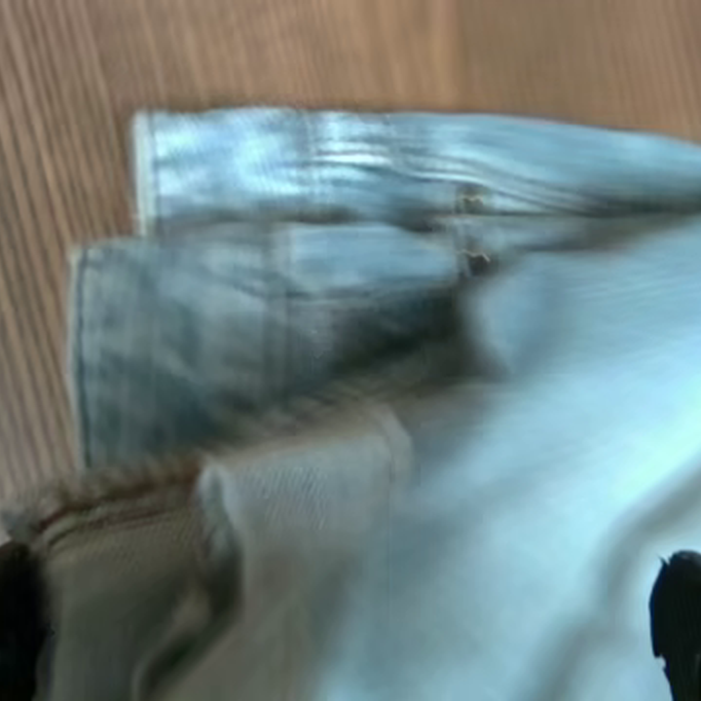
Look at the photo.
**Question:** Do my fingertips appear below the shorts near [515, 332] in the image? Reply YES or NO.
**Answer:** YES.

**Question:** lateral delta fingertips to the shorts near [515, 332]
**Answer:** For the shorts near [515, 332]: 4.8 cm to the right.

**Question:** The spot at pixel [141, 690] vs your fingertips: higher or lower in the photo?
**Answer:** In the photo, the spot at pixel [141, 690] appears lower than the fingertips.

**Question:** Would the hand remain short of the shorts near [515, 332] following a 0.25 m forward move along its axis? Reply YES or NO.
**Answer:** NO

